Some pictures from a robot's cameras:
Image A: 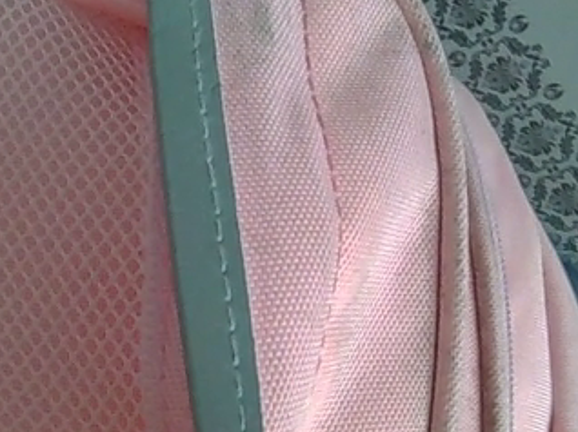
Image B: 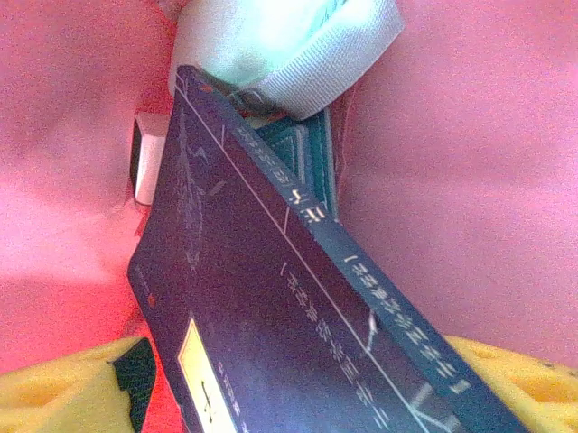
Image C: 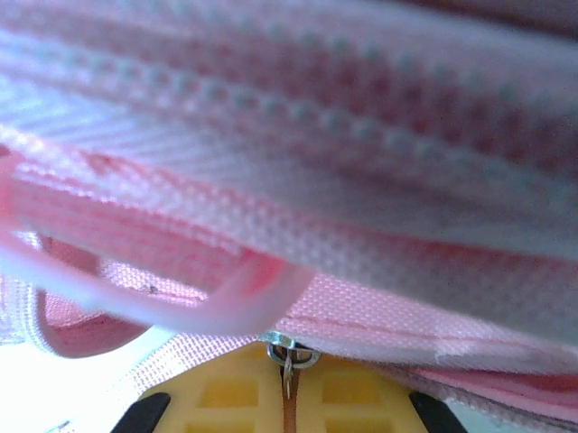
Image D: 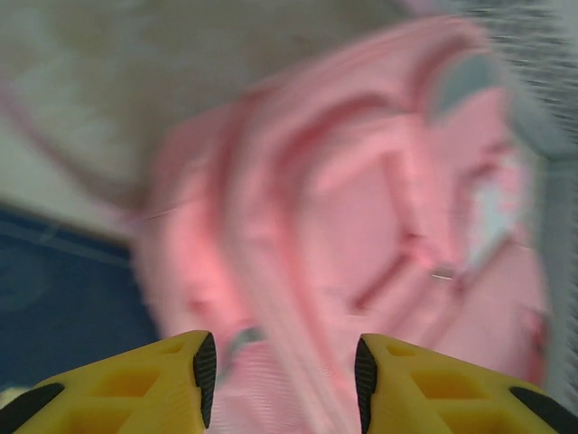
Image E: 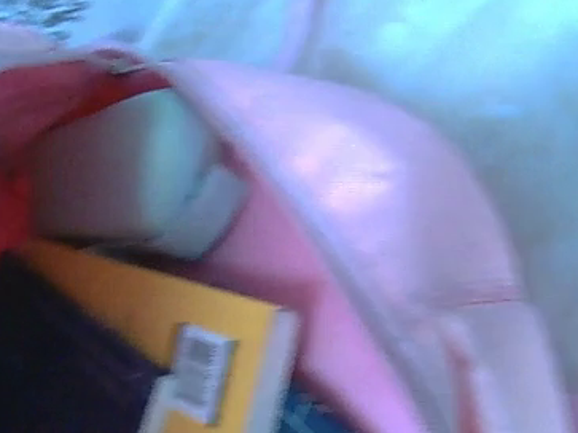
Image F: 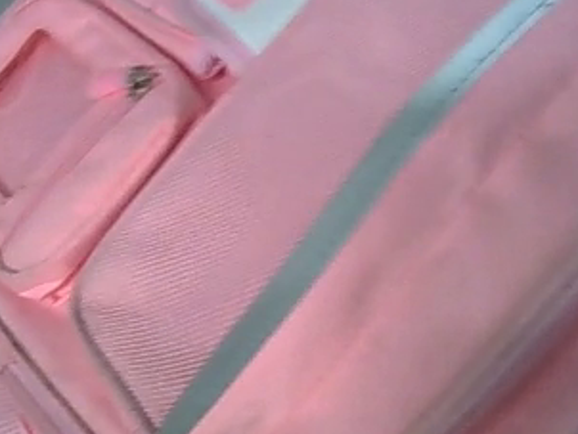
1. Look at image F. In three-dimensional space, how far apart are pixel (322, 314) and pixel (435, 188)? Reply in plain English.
Straight-line distance, pixel (322, 314) to pixel (435, 188): 0.046 m.
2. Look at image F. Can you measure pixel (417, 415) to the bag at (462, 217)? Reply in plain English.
The bag at (462, 217) lies at a distance from pixel (417, 415) of about 0.054 m.
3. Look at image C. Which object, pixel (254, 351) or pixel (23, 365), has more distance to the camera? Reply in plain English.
Given pixel (254, 351) and pixel (23, 365), the farther one from the lens is pixel (23, 365).
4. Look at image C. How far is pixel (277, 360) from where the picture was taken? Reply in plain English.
The distance from the camera to pixel (277, 360) is 0.075 m.
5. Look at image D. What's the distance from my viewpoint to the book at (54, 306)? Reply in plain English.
The range from the camera to the book at (54, 306) is 0.197 m.
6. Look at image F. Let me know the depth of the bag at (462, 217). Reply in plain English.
From where the picture was taken, the bag at (462, 217) is about 0.204 m away.
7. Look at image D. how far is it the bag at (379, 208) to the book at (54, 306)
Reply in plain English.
Measured point to point, the bag at (379, 208) and the book at (54, 306) are 0.194 m apart.
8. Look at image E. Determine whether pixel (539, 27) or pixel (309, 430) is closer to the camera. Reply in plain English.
Of pixel (539, 27) and pixel (309, 430), nearest the camera position is pixel (309, 430).
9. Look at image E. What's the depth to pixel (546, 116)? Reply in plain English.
The distance between the lens and pixel (546, 116) is 0.234 m.
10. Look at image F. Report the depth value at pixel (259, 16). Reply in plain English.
From the lens, pixel (259, 16) is about 0.306 m away.
